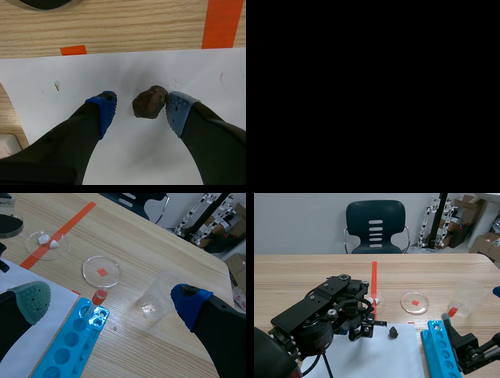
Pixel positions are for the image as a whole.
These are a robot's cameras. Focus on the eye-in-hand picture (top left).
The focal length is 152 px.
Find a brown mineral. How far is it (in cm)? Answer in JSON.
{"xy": [150, 102], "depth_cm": 11.8}
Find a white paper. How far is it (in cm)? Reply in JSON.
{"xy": [153, 65], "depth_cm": 11.7}
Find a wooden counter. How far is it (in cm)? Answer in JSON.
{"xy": [115, 27], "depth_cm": 10.7}
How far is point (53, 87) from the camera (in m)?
0.135
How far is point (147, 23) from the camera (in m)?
0.104
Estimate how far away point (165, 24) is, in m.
0.103
